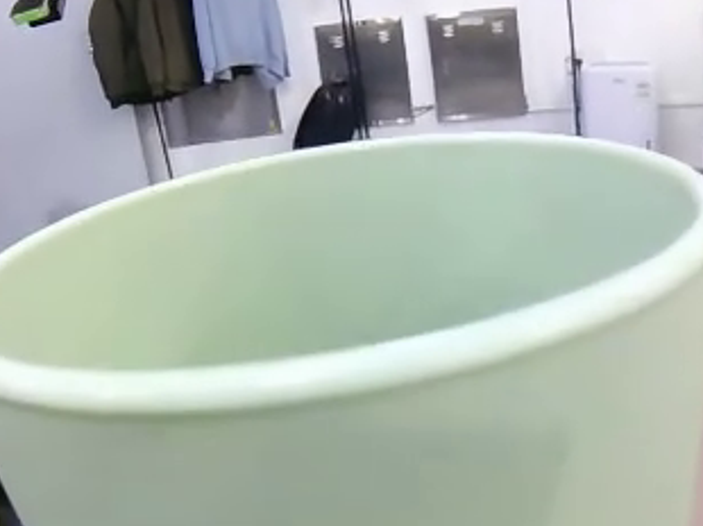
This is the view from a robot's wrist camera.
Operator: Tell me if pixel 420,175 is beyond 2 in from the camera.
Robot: Yep
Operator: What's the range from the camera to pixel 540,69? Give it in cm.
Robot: 375.8
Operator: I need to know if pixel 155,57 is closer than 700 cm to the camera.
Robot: Yep
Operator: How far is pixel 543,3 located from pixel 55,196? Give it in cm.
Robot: 258.1
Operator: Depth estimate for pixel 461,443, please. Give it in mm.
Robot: 60
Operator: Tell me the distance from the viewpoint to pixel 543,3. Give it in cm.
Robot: 364.6
